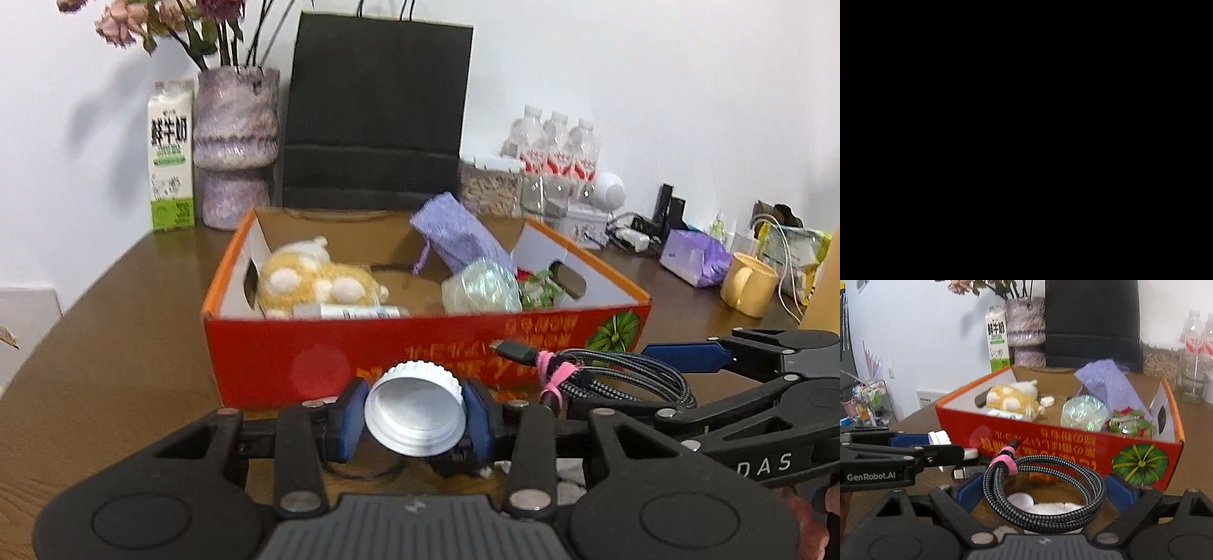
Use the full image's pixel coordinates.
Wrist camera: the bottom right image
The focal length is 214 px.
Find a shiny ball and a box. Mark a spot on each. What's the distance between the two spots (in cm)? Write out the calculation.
Shiny ball: at (1083, 412), depth ≈ 27.8 cm
Box: at (1074, 447), depth ≈ 22.1 cm
Difference in the image plane ≈ 4.5 cm
Depth difference = 27.8 - 22.1 = 5.7 cm
Distance = √(difference in the image plane² + depth difference²) = √(4.5² + 5.7²) = 7.3 cm
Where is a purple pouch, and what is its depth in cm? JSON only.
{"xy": [1106, 384], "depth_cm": 33.4}
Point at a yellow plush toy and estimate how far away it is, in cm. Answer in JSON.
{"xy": [1014, 397], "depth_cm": 34.2}
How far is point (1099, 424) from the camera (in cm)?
27.6
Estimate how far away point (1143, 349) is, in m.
0.47
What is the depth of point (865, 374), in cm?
155.1
